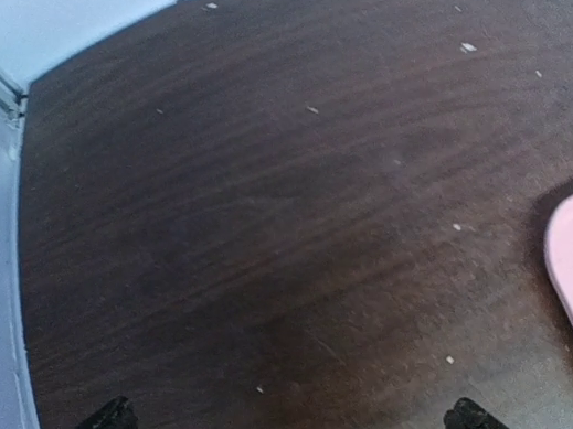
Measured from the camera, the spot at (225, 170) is 22 cm away.
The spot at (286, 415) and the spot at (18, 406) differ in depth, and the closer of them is the spot at (286, 415).
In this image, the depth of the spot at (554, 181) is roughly 18 cm.
